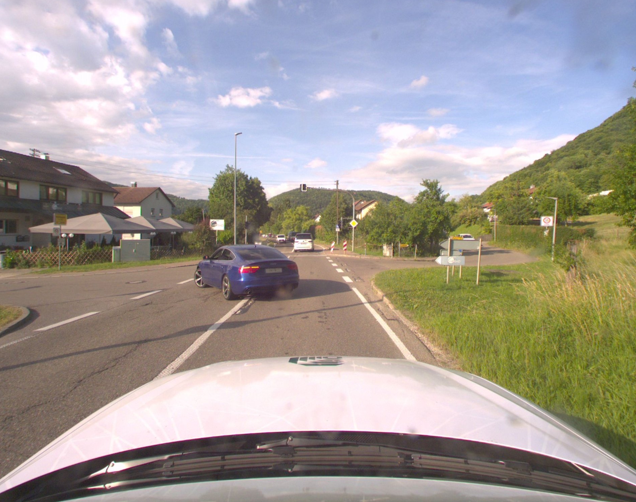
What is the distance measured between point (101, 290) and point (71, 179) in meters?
31.3

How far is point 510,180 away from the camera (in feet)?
201

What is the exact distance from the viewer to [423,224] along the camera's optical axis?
26.3m

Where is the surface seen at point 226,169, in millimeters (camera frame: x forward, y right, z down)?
(75892, -21704, -19116)

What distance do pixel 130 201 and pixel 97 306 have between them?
45.5 metres

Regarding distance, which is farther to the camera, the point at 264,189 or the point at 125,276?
the point at 264,189

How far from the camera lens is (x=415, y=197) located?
28.3 meters

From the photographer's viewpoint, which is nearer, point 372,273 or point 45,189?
point 372,273

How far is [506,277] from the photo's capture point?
13977 millimetres

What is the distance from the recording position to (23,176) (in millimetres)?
28105

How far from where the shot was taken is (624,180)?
11.1m

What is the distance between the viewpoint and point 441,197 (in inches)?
1105

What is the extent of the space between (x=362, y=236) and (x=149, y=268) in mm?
27941

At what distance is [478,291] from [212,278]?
7.77 m

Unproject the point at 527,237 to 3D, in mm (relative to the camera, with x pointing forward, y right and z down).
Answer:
(34580, 21919, -1505)

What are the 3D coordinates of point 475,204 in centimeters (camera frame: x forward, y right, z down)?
(7702, 3707, -1094)

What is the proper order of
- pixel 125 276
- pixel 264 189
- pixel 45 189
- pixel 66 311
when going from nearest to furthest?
pixel 66 311 < pixel 125 276 < pixel 45 189 < pixel 264 189

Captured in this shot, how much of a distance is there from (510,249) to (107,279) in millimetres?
38109

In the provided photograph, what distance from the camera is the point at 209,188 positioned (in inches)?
2896

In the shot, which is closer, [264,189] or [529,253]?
[529,253]

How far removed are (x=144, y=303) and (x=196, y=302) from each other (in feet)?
4.51

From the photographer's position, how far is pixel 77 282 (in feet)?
45.0

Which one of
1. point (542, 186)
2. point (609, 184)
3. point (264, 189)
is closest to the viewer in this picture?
point (609, 184)
